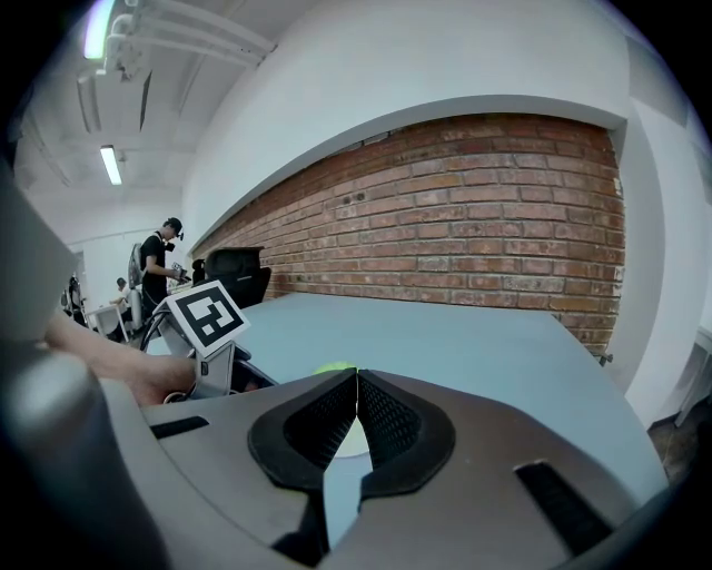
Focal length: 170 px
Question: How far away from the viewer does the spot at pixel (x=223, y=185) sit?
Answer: approximately 108.0 cm

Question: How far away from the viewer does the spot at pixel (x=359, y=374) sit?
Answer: approximately 9.8 cm

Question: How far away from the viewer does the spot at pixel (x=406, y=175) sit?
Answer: approximately 53.8 cm

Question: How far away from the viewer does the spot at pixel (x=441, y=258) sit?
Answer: approximately 54.5 cm

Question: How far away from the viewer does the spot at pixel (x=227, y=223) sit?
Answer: approximately 140.5 cm

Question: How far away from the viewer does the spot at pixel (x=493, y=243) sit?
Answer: approximately 44.5 cm

